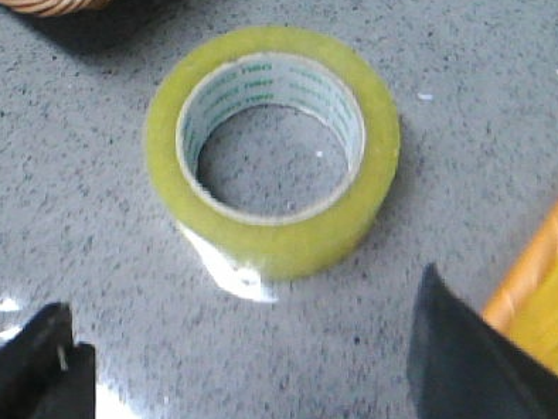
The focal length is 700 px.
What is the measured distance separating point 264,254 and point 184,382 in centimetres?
7.5

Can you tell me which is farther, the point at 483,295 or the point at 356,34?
the point at 356,34

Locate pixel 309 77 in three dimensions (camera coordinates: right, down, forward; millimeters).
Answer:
(14, -61, 321)

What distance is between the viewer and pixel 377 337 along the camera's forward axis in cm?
32.1

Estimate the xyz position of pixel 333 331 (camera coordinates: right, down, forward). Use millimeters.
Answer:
(24, 55, 322)

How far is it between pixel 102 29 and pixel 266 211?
13.9 centimetres

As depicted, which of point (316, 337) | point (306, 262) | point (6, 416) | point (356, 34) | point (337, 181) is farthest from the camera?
point (356, 34)

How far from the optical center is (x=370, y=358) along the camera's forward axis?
12.53 inches

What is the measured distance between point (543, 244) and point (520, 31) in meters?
0.152

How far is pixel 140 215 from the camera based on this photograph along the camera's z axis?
0.340 meters

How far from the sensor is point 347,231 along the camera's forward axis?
0.943 ft

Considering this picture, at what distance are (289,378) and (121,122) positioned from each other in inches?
6.00

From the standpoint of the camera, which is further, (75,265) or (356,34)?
(356,34)

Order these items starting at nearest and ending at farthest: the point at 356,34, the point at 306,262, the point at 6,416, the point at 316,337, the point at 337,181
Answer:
the point at 6,416 → the point at 306,262 → the point at 316,337 → the point at 337,181 → the point at 356,34

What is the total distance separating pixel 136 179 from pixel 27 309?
8.0cm

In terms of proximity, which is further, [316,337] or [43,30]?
[43,30]

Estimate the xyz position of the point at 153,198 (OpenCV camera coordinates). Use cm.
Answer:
(-6.2, -0.5, 34.3)

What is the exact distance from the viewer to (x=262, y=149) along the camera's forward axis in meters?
0.351

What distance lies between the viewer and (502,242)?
33.4 centimetres

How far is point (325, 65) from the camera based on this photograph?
0.311 m

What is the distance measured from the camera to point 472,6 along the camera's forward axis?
37.5cm

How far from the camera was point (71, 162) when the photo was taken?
1.143 feet

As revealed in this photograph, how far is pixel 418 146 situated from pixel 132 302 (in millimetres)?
158
